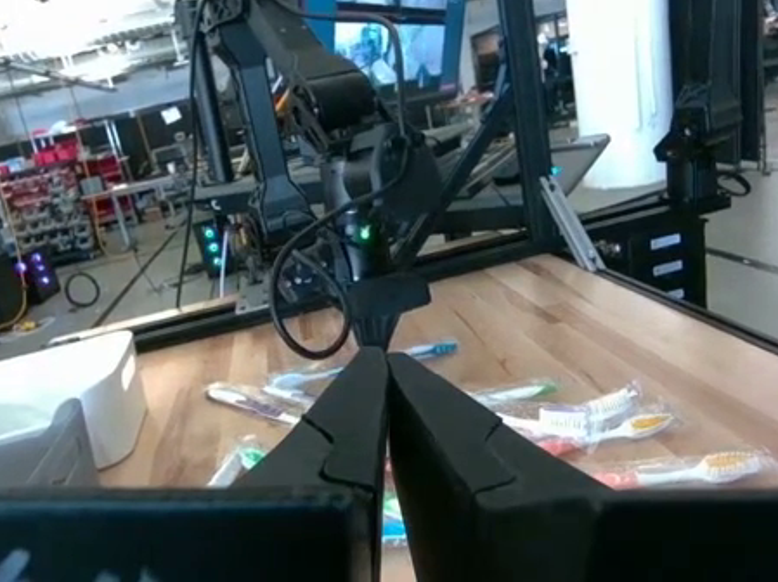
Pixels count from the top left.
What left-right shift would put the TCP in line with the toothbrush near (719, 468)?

21.1 centimeters to the right, more or less.

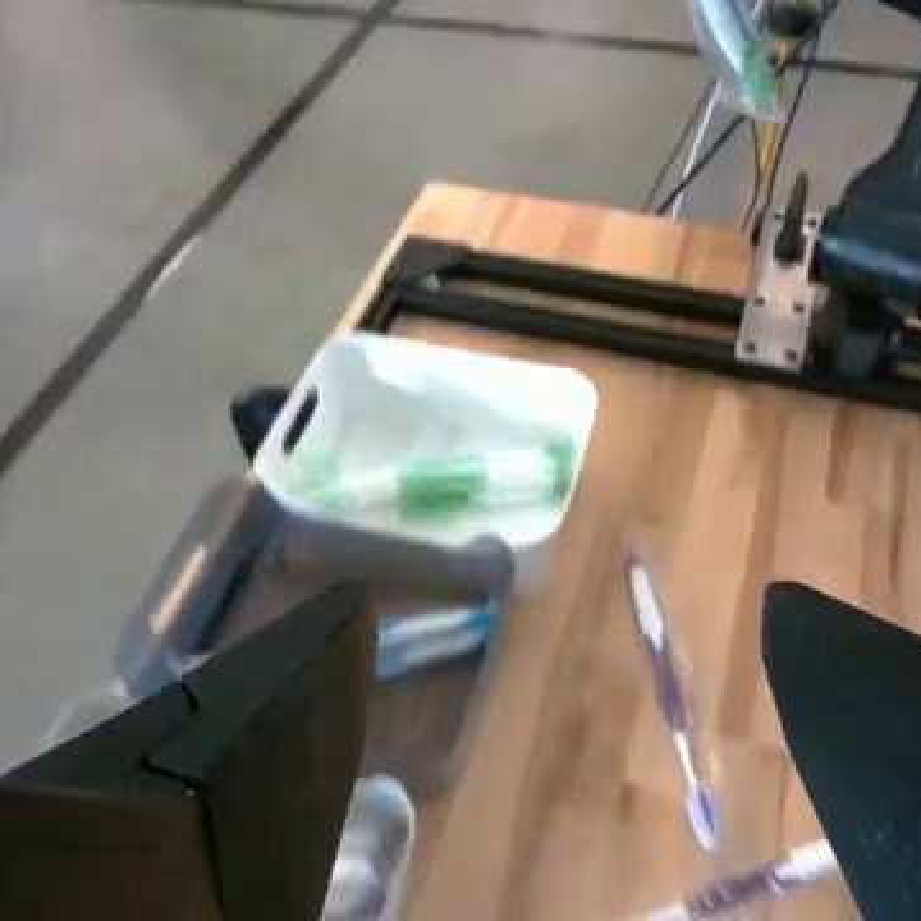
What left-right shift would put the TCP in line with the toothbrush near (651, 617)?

8.6 centimeters to the right, more or less.

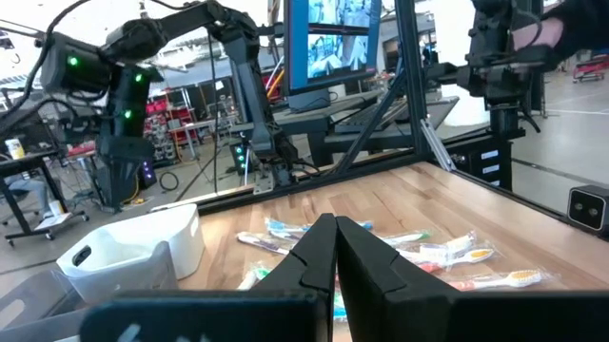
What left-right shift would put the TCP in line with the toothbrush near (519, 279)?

21.0 centimeters to the right, more or less.

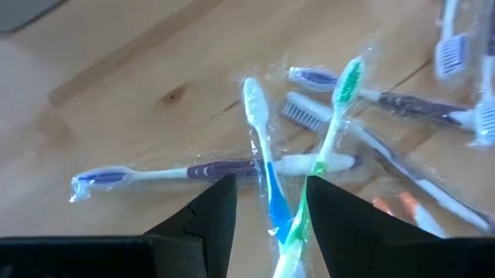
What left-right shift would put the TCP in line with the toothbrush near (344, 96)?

5.5 centimeters to the right, more or less.

